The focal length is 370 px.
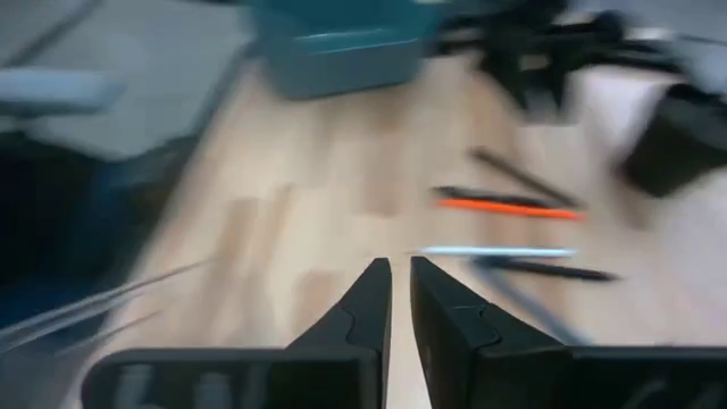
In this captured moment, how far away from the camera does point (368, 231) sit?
0.381 m

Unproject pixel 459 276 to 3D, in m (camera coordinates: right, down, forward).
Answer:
(0.093, 0.068, 0.359)

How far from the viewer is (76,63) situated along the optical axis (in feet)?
5.872

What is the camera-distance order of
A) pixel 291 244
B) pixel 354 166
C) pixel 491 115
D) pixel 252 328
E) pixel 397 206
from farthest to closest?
1. pixel 491 115
2. pixel 354 166
3. pixel 397 206
4. pixel 291 244
5. pixel 252 328

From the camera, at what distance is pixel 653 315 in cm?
35.6

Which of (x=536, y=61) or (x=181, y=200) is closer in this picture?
(x=536, y=61)

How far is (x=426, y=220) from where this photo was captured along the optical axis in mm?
397

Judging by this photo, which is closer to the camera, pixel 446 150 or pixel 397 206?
pixel 397 206

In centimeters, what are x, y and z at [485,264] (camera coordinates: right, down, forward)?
(12.1, 5.7, 36.7)

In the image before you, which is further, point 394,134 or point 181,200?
point 394,134

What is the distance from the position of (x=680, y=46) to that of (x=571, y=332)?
0.675 metres

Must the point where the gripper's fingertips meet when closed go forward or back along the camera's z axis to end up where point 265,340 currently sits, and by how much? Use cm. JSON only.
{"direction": "forward", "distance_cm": 19.4}

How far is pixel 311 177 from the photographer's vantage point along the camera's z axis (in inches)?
16.38

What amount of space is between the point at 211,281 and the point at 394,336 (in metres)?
0.170

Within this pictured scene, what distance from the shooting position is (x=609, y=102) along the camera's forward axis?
57.6 cm

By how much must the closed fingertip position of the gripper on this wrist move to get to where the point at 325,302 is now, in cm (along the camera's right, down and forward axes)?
(-4.5, 6.7, 22.0)

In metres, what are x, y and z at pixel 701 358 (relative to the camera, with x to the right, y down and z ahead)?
(0.032, 0.014, 0.035)

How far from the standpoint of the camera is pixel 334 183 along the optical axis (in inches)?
16.34

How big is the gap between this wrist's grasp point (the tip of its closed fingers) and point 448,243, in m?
0.283

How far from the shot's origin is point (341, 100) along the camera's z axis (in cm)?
50.7

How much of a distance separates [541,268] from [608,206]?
5.88 inches

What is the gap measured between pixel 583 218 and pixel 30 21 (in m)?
2.770

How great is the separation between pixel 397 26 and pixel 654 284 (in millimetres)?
500

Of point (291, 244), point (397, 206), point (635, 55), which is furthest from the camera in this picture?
point (635, 55)

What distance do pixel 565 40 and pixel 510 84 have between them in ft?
0.213

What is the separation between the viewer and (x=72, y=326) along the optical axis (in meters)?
0.294

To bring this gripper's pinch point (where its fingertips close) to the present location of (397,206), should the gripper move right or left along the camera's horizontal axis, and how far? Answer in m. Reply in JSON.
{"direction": "right", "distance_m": 0.025}
